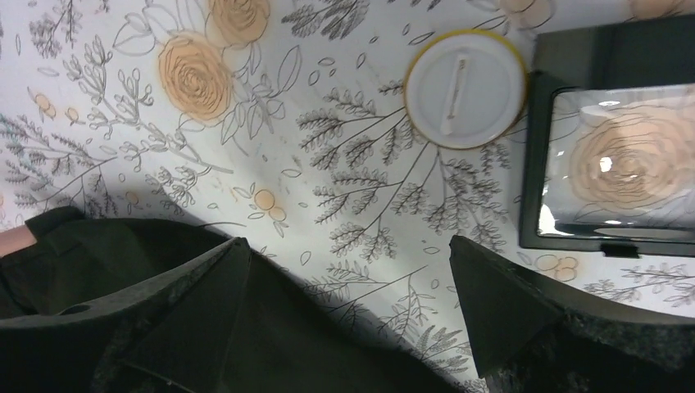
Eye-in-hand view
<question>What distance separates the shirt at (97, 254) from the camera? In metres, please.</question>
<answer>Around 0.203 m.</answer>
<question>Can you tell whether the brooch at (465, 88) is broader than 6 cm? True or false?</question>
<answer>False.</answer>
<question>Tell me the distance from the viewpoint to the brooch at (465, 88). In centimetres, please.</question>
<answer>The camera is 12.7 cm from the brooch at (465, 88).</answer>
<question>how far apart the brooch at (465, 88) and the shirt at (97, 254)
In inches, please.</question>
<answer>It's about 8.4 in.</answer>
